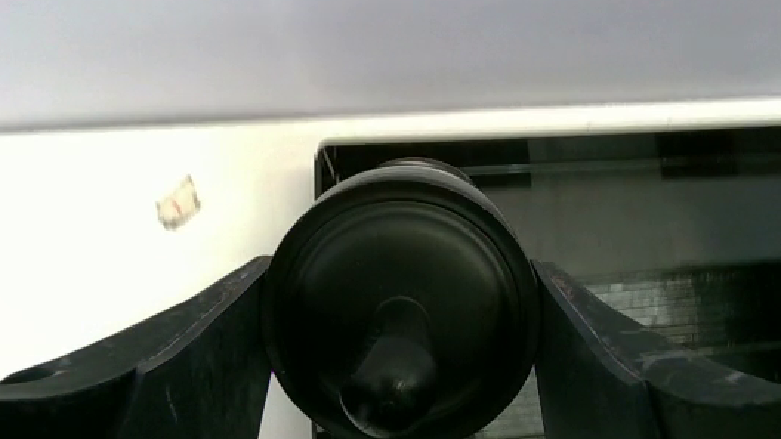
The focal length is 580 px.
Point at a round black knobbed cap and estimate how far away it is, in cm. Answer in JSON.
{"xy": [401, 294], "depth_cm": 11.7}
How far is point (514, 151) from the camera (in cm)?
33.8
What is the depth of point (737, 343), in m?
0.316
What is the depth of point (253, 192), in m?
0.347
